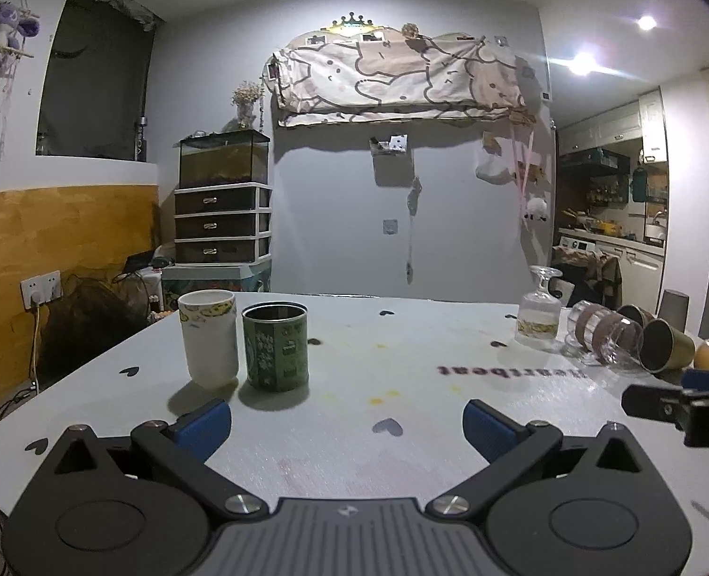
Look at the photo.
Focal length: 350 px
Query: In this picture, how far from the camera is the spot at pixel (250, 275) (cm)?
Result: approx. 116.7 cm
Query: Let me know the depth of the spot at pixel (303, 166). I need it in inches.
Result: approx. 50.8 in
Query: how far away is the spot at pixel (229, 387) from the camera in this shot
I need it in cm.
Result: approx. 36.6 cm
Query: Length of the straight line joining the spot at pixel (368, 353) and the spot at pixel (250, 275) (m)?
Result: approx. 0.800 m
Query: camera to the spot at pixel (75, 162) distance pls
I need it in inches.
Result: approx. 33.6 in
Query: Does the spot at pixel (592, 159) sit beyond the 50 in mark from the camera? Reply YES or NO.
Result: YES
